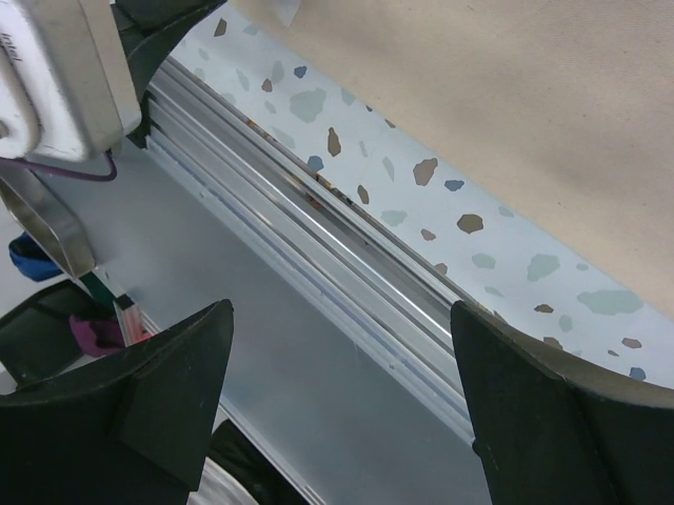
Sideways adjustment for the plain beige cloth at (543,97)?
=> Right: 87 millimetres.
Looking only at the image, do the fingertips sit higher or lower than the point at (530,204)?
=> Lower.
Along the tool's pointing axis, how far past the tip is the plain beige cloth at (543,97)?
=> 85 millimetres.
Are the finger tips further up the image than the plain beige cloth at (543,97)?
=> No.
